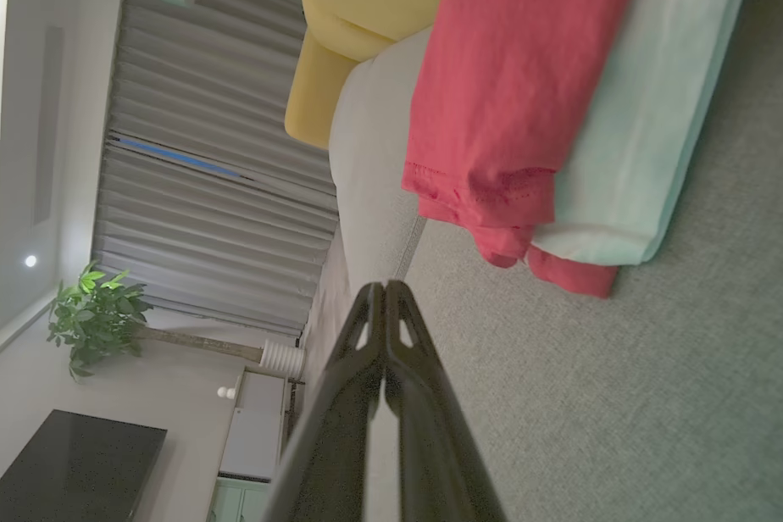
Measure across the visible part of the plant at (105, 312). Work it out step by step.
Physical span ≈ 73.4 cm
Endpoints: (49, 335), (141, 298)
Span in pixels = √((141 - 49)² + (335 - 298)²) = 99 px
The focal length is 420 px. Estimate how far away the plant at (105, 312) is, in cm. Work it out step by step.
Distance = focal length · physical span / span in pixels = 420 · 73.4 / 99 = 311.4 cm
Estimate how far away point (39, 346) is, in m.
3.128
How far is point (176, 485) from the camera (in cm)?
252.5
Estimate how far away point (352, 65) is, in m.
2.542
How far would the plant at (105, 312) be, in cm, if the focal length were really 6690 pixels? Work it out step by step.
Distance = focal length · physical span / span in pixels = 6690 · 73.4 / 99 = 4960.1 cm
